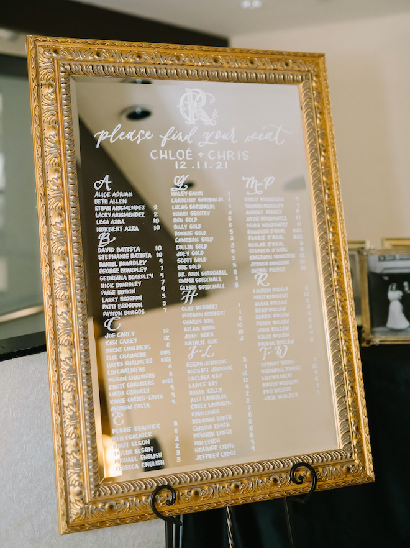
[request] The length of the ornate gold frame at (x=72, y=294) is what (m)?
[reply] 1.0 m.
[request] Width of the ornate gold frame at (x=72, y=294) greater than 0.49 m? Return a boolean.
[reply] True
